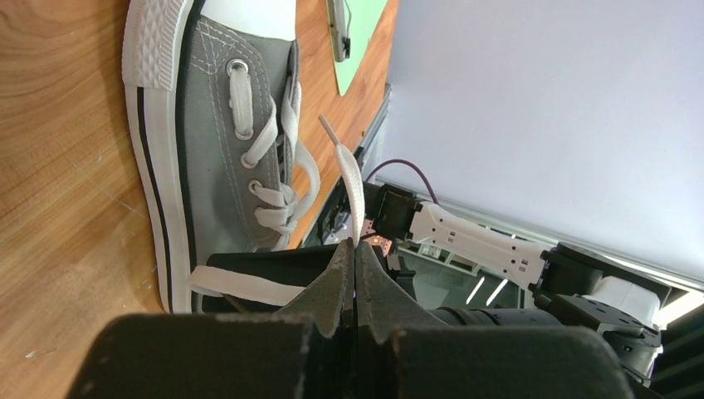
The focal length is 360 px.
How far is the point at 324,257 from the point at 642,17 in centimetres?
69.6

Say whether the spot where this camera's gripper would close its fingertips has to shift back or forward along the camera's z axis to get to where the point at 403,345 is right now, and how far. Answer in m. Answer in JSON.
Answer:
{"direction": "back", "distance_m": 0.115}

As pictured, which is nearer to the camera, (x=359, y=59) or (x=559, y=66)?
(x=359, y=59)

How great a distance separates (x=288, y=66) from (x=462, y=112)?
0.670 meters

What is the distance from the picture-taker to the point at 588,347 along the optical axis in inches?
1.30

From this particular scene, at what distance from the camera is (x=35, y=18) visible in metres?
0.117

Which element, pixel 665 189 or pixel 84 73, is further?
pixel 665 189

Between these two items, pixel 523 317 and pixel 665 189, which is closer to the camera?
pixel 523 317

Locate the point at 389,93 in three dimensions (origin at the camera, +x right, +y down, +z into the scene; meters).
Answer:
(0.072, -0.250, 0.820)

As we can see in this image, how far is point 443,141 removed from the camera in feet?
2.840

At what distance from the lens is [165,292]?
0.220 metres

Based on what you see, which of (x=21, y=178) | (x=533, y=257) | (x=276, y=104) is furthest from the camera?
(x=533, y=257)

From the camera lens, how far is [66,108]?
0.136m

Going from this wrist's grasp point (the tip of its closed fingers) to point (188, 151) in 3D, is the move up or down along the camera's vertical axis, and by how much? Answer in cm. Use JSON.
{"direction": "up", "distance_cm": 4.2}

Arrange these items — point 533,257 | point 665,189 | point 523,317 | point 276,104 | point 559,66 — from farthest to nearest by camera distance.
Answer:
point 665,189 → point 559,66 → point 533,257 → point 523,317 → point 276,104

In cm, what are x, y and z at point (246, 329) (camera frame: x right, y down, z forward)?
(-1.1, 1.2, 3.4)

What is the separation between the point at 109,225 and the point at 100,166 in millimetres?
31

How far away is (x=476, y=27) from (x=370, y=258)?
2.234 feet

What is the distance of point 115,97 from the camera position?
0.154 m

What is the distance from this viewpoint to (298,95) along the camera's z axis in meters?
0.207

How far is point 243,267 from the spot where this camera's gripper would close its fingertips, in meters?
0.064

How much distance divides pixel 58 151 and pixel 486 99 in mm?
755

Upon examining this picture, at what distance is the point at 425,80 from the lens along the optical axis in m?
0.770

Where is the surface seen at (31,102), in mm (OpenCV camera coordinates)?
(-114, -35, 123)

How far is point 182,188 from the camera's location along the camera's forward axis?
0.580 ft

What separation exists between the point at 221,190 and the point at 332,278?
11.9 centimetres

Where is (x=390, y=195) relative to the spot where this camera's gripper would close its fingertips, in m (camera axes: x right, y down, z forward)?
(0.053, -0.029, 0.434)
